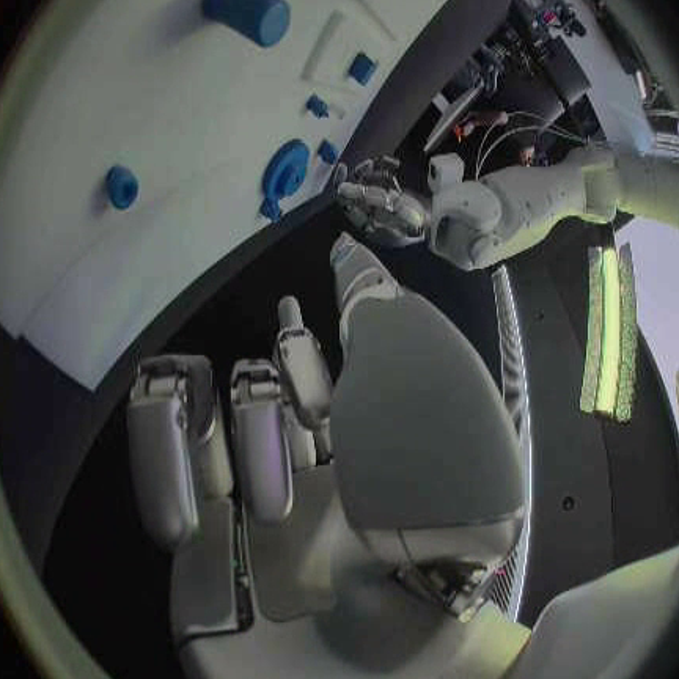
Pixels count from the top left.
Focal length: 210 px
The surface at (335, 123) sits 0.207 m from the camera.
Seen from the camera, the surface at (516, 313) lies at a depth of 1.573 m.
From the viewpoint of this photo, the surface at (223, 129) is 0.099 m away.
